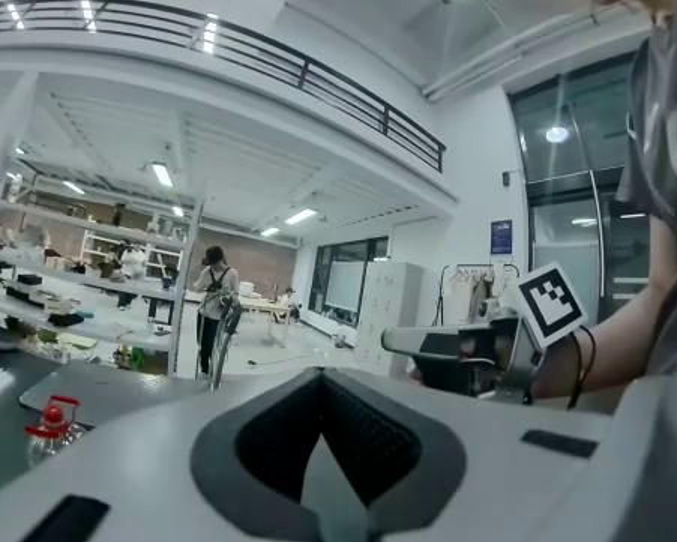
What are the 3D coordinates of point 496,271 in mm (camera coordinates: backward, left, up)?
(-2428, -1855, -22)

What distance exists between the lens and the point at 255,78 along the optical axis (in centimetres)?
153.3

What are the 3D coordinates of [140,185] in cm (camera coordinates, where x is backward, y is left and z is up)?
(-140.9, 164.4, 69.9)

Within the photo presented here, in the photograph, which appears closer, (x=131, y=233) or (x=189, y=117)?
(x=131, y=233)

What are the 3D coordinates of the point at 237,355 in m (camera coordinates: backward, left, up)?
(-3.137, 1.490, -1.292)

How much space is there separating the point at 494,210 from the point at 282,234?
449.4 centimetres

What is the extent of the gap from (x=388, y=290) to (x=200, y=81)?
3529 mm

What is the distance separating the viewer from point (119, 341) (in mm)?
1249

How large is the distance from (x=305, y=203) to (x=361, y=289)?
7.382 ft

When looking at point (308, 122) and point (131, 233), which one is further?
point (308, 122)

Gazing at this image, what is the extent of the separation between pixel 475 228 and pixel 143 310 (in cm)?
623.5

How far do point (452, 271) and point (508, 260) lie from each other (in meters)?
0.724

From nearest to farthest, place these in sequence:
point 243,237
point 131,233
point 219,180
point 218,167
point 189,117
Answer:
point 131,233 < point 189,117 < point 218,167 < point 219,180 < point 243,237

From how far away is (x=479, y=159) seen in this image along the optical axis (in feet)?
9.640

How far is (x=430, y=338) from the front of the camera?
0.691 ft

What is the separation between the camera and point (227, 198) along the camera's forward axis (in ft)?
14.249

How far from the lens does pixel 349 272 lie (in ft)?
18.194

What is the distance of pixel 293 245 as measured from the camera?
5.643 meters

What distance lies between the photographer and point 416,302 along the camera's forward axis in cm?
354.3

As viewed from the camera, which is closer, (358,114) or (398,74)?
(358,114)

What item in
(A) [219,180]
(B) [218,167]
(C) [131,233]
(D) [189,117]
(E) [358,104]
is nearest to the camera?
(C) [131,233]

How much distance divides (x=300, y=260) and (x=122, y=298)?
426.3cm

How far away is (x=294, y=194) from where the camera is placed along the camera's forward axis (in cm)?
371.1
